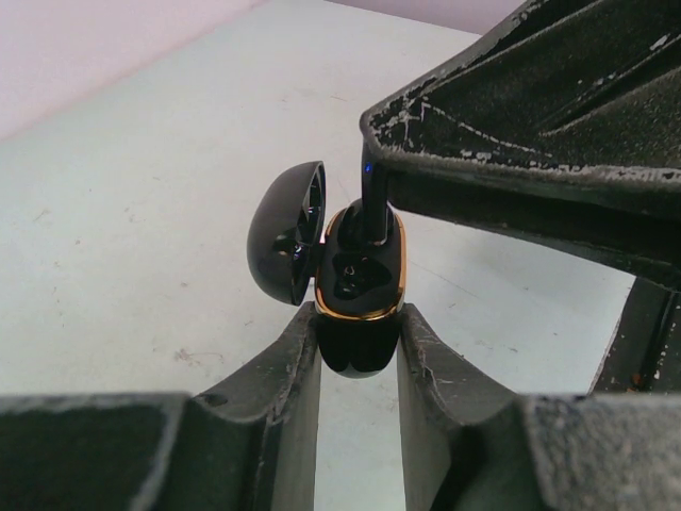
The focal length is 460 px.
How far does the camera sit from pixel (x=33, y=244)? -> 18.4 inches
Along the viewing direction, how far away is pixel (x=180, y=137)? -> 22.1 inches
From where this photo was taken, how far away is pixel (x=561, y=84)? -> 3.4 inches
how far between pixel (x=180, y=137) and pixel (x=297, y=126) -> 5.6 inches
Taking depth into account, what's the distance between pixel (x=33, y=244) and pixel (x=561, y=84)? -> 20.2 inches
